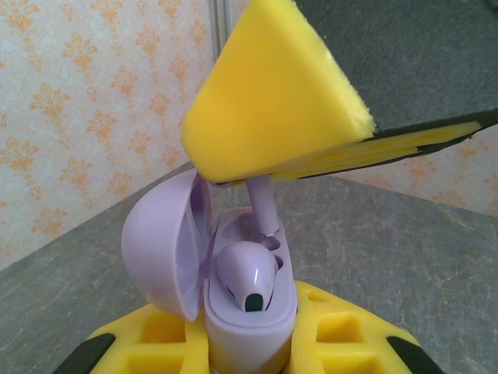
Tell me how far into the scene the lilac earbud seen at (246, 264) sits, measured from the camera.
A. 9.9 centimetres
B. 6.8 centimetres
B.
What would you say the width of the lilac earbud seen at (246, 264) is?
1.4 centimetres
